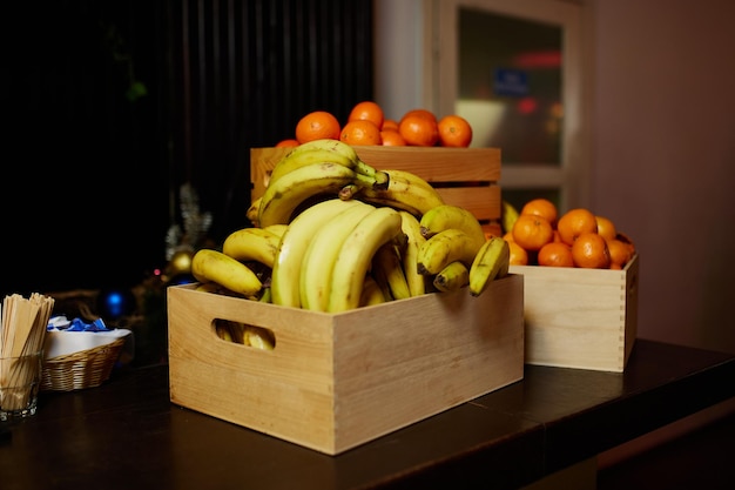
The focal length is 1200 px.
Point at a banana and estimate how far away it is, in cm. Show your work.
Pixel: (303, 189)
Edge pixels: (258, 210), (350, 169)
Size in pixels = sqrt((350 - 258)^2 + (210 - 169)^2) = 101 px
Actual size: about 12.9 cm
Distance = focal length * actual size / size in pixels = 1200 * 12.9 / 101 = 153.3 cm
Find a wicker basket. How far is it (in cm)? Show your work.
Pixel: (81, 368)
Edge pixels: (41, 383), (125, 341)
Size in pixels = sqrt((125 - 41)^2 + (383 - 341)^2) = 94 px
Actual size: about 12.7 cm
Distance = focal length * actual size / size in pixels = 1200 * 12.7 / 94 = 162.1 cm
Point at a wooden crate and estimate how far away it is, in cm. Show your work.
Pixel: (344, 363)
Edge pixels: (172, 374), (520, 349)
Size in pixels = sqrt((520 - 172)^2 + (374 - 349)^2) = 349 px
Actual size: about 42.4 cm
Distance = focal length * actual size / size in pixels = 1200 * 42.4 / 349 = 145.8 cm
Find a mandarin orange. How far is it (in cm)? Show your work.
Pixel: (317, 127)
Edge pixels: (296, 131), (338, 123)
Size in pixels = sqrt((338 - 296)^2 + (131 - 123)^2) = 43 px
Actual size: about 6.9 cm
Distance = focal length * actual size / size in pixels = 1200 * 6.9 / 43 = 192.6 cm
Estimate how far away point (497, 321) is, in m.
1.61
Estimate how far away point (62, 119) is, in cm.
257.8
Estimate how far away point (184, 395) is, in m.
1.55
